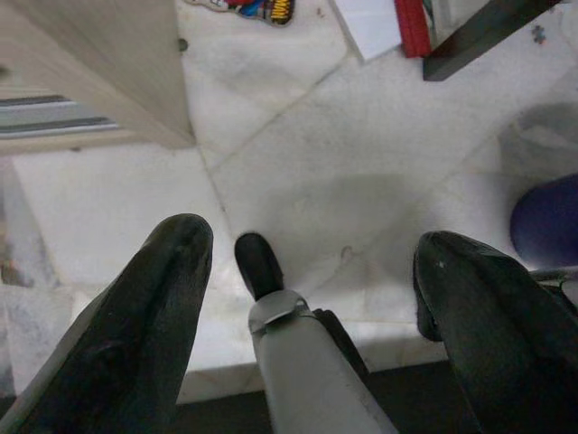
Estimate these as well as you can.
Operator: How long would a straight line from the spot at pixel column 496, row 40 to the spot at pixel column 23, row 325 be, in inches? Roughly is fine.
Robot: About 35 in, straight-line.
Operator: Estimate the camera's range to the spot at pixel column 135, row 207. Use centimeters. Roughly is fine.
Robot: It's 66 cm away.
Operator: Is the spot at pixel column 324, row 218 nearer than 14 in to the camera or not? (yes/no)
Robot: No
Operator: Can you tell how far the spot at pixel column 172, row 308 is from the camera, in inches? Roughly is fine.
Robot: Approximately 3 in.
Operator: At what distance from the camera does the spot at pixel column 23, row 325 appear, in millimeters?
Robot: I'd estimate 660 mm.
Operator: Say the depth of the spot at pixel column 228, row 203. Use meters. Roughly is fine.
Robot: About 0.67 m.
